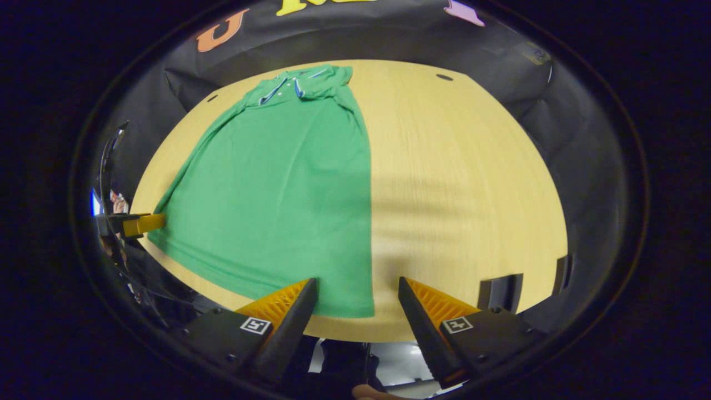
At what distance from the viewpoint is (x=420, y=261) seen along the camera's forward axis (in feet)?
0.493

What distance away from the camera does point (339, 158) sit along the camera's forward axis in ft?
0.680

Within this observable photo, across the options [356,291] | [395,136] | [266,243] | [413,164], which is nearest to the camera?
[356,291]

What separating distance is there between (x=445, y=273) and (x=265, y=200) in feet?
0.691

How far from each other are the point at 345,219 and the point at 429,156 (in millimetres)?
135

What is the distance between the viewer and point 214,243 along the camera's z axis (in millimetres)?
164

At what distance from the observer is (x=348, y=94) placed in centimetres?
27.5

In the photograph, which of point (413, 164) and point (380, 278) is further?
point (413, 164)

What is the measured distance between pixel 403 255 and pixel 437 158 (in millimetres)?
140

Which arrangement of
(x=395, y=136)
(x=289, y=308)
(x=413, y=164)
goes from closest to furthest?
(x=289, y=308), (x=413, y=164), (x=395, y=136)

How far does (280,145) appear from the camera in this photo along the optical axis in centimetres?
22.3

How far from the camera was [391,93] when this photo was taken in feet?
0.923

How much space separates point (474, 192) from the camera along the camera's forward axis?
6.98 inches

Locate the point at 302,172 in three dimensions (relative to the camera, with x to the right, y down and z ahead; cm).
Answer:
(-6.4, -4.4, 20.1)

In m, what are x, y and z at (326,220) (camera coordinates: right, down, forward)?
(-0.029, 0.017, 0.176)

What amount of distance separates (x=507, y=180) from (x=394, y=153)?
174mm

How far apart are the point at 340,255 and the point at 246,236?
109 millimetres

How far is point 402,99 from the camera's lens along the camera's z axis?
26.8cm

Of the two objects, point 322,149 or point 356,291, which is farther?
point 322,149

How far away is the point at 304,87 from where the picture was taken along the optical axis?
294 mm

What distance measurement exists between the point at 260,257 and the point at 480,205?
9.86 inches

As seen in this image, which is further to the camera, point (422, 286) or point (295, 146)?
point (295, 146)

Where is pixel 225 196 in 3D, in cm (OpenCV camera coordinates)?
(-17.3, -1.2, 19.0)
